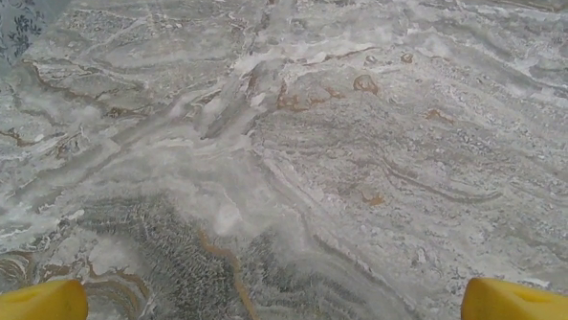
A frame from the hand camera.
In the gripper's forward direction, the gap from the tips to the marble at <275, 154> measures ten centimetres.
